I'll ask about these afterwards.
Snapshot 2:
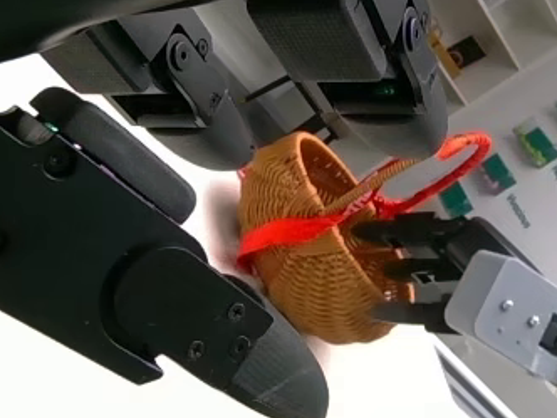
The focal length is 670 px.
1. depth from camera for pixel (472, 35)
163.0 in.
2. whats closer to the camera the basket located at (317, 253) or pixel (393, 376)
The basket located at (317, 253).
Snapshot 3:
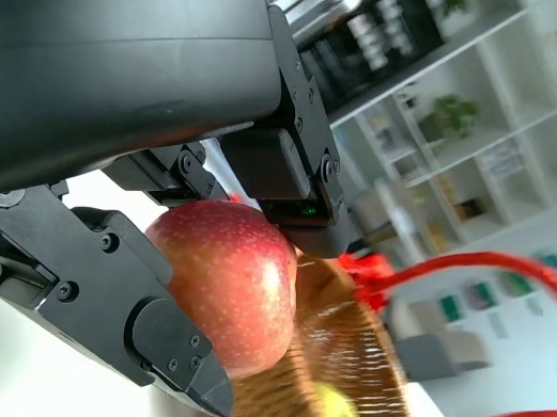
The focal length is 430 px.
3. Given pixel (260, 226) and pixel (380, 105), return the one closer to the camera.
Pixel (260, 226).
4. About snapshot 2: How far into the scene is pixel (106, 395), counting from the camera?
14.2 in.
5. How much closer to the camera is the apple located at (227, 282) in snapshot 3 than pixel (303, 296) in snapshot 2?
16.8 in.
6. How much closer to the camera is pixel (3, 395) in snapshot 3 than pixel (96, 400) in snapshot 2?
6.9 in.
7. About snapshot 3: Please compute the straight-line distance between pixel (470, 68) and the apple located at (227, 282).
152.9 in.
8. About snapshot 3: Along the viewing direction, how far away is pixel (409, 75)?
134.4 in.
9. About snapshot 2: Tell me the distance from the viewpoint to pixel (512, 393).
114.3 in.
